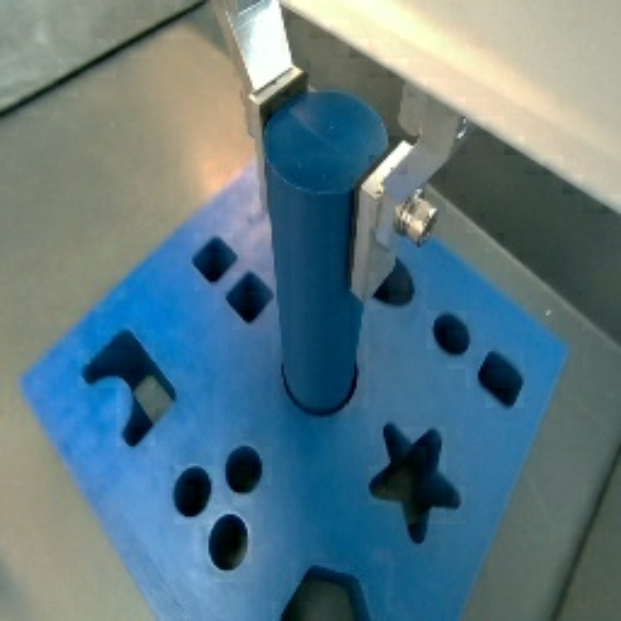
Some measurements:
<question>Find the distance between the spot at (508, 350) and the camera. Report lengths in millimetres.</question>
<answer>The depth is 228 mm.</answer>
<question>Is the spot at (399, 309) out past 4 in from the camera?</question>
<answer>yep</answer>
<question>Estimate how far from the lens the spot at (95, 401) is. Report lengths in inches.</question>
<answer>It's roughly 8.1 in from the lens.</answer>
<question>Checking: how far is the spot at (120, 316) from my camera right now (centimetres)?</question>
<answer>Depth: 22.8 cm.</answer>
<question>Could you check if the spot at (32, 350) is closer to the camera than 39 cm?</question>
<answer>yep</answer>
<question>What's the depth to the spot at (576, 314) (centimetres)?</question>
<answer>Looks like 30.2 cm.</answer>
